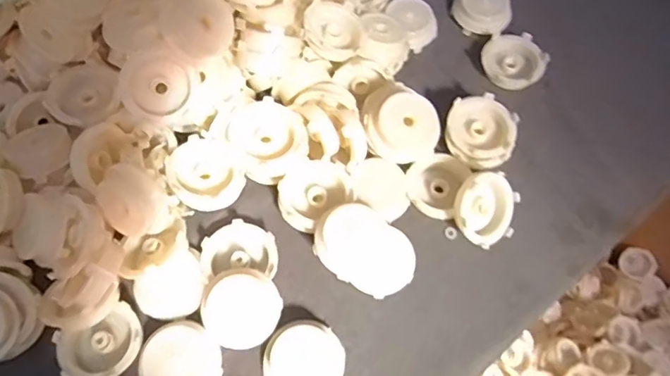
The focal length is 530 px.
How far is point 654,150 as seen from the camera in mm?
440

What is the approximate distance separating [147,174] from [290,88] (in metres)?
0.137

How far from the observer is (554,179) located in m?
0.433

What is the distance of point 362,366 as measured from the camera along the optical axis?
371 mm

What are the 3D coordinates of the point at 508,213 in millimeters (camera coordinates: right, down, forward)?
(134, 20, 408)

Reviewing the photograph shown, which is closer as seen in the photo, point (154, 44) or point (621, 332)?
point (154, 44)

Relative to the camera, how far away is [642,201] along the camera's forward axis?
429 millimetres

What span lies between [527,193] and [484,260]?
7.0 centimetres

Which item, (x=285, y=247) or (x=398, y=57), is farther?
(x=398, y=57)

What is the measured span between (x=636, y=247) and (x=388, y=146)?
0.730 meters

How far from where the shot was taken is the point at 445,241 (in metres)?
0.411

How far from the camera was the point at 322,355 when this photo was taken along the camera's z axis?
0.367 meters

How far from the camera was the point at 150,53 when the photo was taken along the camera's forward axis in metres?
0.375

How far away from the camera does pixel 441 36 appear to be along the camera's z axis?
19.43 inches

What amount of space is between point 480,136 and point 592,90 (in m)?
0.120

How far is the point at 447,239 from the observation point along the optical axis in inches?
16.19

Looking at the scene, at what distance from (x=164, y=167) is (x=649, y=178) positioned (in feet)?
1.265

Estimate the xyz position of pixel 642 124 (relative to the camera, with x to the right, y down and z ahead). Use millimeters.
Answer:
(259, -54, 446)

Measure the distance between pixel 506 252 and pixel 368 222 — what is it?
111 mm

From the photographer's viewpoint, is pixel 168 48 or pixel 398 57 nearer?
pixel 168 48

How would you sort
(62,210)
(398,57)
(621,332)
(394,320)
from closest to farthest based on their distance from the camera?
(62,210) < (394,320) < (398,57) < (621,332)

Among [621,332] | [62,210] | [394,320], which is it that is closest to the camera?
[62,210]

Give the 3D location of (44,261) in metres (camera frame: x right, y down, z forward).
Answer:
(-0.195, 0.049, 0.355)
